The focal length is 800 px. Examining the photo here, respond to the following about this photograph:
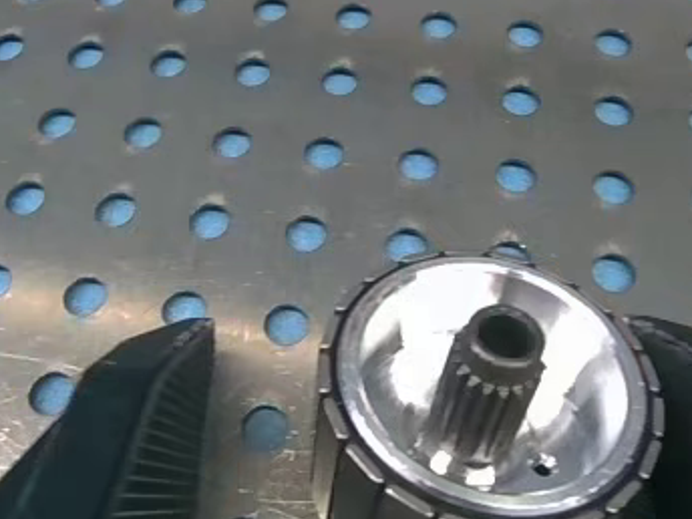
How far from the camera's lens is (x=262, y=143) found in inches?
5.31

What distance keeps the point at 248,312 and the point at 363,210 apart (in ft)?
0.08

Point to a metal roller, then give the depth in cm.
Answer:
[485, 429], 8.1 cm

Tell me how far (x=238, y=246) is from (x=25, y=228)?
3.5 cm

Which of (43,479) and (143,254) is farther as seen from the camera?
(143,254)

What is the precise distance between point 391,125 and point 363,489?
2.80 inches

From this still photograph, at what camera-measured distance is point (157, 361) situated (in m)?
0.09

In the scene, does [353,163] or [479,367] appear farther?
[353,163]

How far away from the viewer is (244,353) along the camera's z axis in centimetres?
11.6

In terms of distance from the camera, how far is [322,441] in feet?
0.30

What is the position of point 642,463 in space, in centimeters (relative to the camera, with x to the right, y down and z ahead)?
(3.1, 2.1, 8.3)

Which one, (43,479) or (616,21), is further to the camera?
(616,21)

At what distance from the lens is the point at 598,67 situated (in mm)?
145

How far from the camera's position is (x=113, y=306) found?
119 millimetres

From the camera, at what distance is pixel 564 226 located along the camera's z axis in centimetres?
12.8

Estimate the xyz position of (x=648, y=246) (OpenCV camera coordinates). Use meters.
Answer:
(0.047, -0.002, 0.126)

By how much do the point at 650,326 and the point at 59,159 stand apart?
9.6 centimetres

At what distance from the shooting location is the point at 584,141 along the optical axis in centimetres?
13.6
